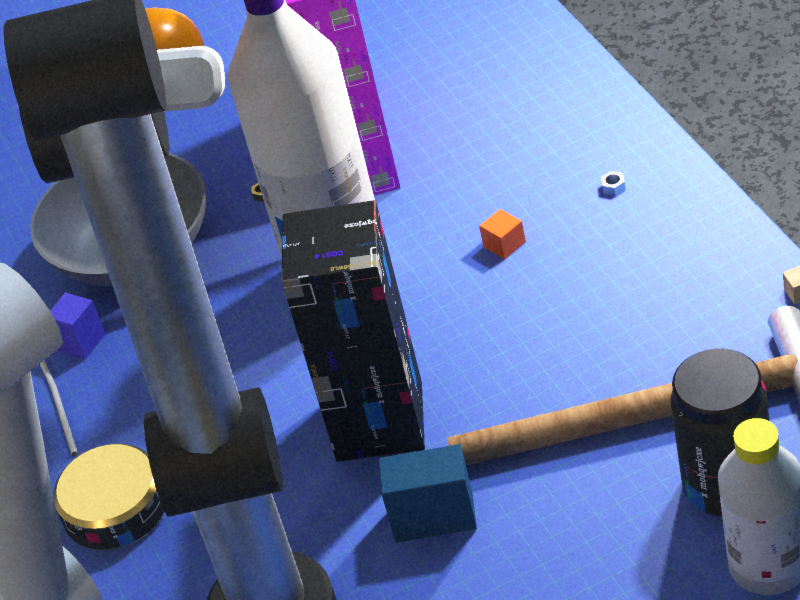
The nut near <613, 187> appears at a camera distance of 190 centimetres.
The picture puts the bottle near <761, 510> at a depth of 152 centimetres.
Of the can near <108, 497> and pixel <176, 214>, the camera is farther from the can near <108, 497>.
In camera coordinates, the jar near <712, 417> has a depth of 157 centimetres.
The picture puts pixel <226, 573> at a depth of 157 centimetres.
